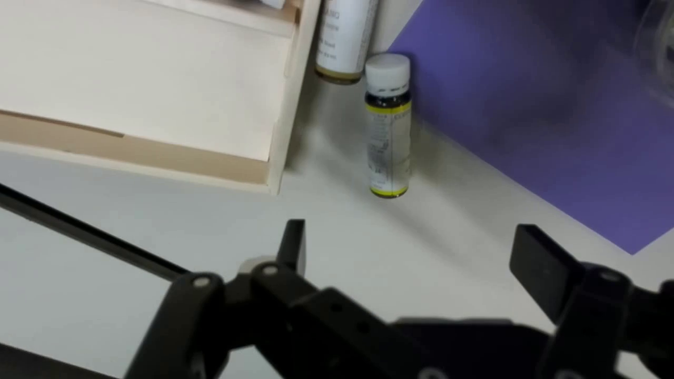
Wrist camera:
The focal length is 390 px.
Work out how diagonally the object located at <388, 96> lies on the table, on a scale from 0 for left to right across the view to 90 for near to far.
85 degrees

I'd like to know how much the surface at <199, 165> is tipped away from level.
87 degrees

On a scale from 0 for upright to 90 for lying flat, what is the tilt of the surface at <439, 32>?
89 degrees

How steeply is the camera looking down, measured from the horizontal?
53 degrees

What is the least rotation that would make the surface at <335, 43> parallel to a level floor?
10 degrees

